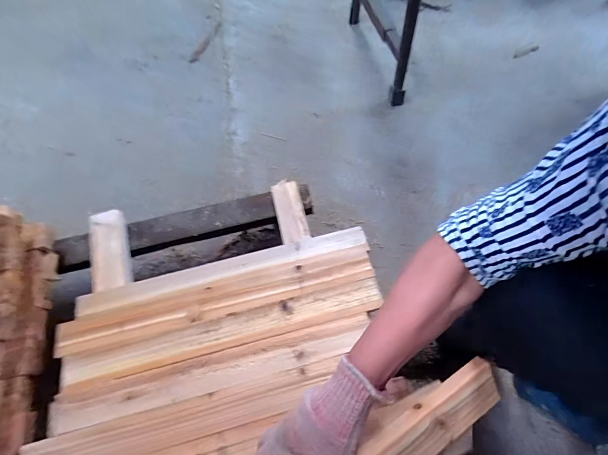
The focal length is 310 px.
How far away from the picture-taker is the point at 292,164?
2.811ft

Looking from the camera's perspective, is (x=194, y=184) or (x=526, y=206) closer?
(x=526, y=206)

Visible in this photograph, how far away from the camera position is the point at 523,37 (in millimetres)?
1011

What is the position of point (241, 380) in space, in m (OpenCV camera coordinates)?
(-0.090, 0.225, 0.465)

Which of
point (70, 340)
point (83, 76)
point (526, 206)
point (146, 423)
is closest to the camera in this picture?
point (526, 206)

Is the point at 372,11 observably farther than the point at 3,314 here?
Yes

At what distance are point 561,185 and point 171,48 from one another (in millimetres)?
1129

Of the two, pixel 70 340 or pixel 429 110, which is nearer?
pixel 70 340

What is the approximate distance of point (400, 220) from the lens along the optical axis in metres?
0.76

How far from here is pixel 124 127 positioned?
915 mm

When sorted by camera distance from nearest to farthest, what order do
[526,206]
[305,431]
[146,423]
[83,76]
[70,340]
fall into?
[526,206] → [305,431] → [146,423] → [70,340] → [83,76]

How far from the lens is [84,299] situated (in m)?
0.55

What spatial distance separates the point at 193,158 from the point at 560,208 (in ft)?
2.77

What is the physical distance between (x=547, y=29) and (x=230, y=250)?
1.29m

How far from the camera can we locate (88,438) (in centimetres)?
44.6

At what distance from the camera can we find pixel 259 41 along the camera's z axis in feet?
3.24

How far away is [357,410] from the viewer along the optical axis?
28.5 cm

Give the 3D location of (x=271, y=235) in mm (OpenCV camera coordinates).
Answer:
(-75, 20, 761)

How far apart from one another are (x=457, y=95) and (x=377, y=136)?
31.3 cm

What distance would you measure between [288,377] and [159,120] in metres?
0.82

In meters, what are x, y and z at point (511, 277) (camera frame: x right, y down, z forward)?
(0.210, 0.051, 0.303)

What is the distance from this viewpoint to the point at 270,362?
0.47 meters

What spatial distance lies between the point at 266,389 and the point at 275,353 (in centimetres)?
5.0
